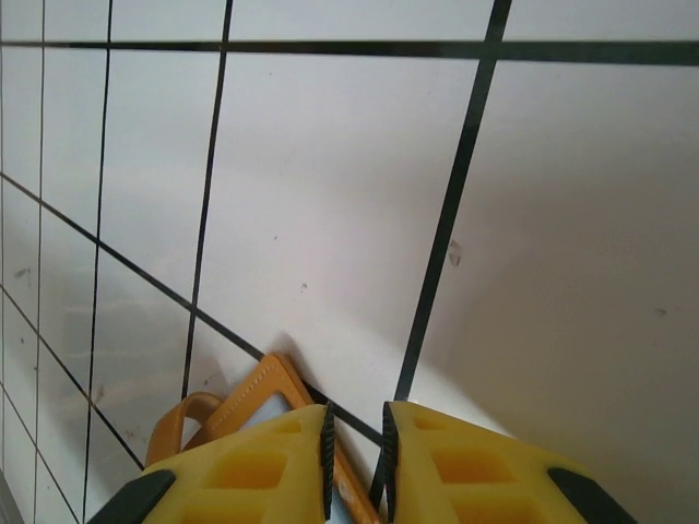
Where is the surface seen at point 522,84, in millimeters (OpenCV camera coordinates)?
(36, -37, 88)

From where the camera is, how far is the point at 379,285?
11.5cm

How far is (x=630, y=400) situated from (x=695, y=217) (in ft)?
0.11

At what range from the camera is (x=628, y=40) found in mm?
76

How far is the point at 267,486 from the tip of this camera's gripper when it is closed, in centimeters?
2.7

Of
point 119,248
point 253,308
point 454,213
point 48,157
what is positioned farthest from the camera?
point 48,157

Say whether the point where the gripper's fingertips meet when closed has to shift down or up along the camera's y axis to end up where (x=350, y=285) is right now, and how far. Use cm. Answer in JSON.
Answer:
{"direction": "up", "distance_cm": 2.9}

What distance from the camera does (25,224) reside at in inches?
12.67

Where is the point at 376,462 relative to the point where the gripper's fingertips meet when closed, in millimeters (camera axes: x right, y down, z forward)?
(6, 20, 27)

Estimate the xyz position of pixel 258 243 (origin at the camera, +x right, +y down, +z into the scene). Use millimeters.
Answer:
(-31, -8, 146)

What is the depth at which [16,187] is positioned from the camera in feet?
1.08

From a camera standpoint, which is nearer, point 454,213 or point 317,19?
point 454,213

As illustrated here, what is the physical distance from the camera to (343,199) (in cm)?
12.1

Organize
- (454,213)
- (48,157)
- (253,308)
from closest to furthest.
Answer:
(454,213) < (253,308) < (48,157)

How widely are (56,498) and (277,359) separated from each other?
0.30 metres

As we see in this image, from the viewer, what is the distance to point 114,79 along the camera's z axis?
0.21m

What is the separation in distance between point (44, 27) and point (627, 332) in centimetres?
34.4

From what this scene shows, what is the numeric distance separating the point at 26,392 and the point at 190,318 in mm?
280

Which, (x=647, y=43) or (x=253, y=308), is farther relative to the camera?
(x=253, y=308)

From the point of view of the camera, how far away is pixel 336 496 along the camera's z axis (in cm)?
12.4

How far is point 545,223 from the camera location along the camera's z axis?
87 mm

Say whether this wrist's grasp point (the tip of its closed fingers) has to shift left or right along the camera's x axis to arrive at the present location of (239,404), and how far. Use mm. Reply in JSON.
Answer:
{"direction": "left", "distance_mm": 40}

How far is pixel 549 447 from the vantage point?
0.09 metres

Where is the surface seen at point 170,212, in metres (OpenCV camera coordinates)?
(-0.075, -0.023, 0.182)

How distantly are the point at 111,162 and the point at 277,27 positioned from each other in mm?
130

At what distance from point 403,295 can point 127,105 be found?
17.1 centimetres

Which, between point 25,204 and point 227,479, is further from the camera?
point 25,204
